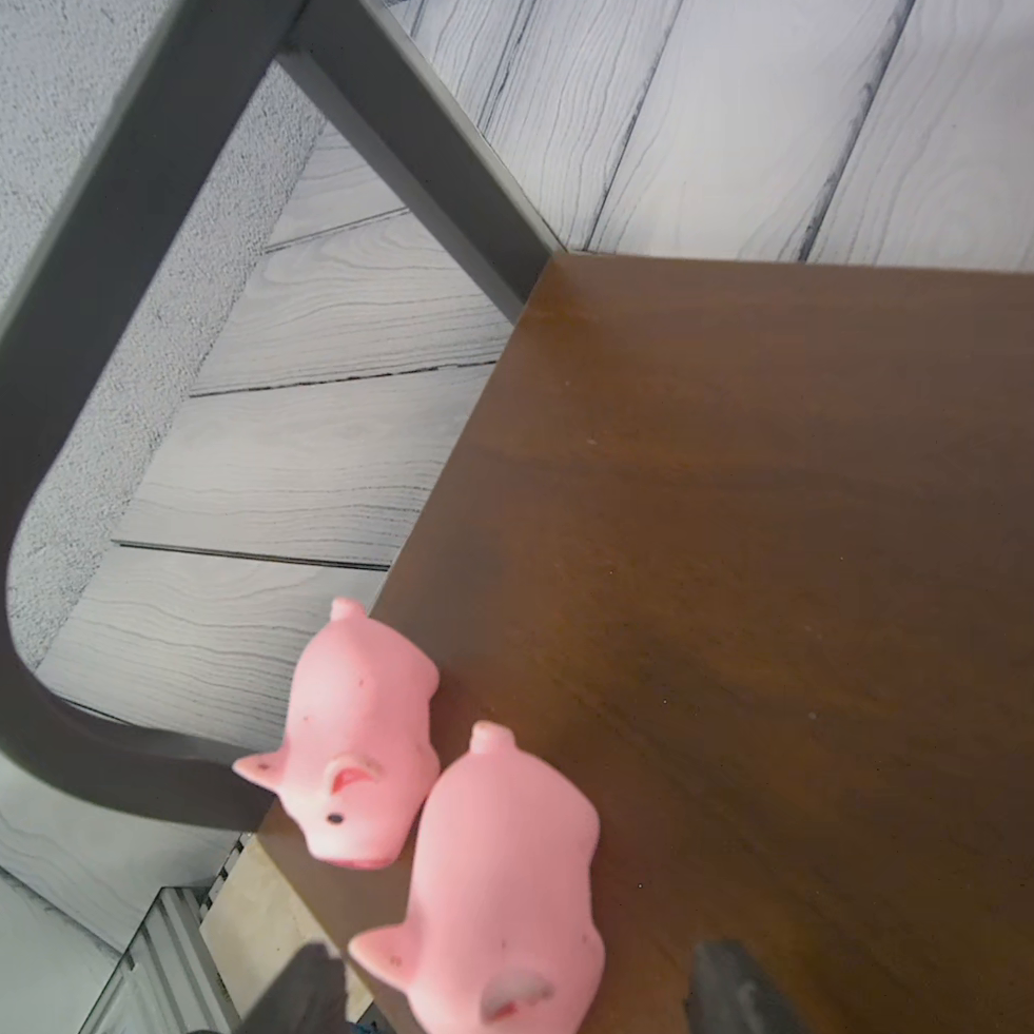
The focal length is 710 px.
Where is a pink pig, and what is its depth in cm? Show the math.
Pixel: (496, 950)
Edge pixels: (413, 866), (602, 968)
Size in pixels = √((602 - 413)² + (968 - 866)²) = 215 px
Real size ≈ 3.4 cm
Depth = focal length · real size / size in pixels = 710 · 3.4 / 215 = 11.2 cm
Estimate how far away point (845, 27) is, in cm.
35.8
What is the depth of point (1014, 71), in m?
0.320
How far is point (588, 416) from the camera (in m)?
0.161
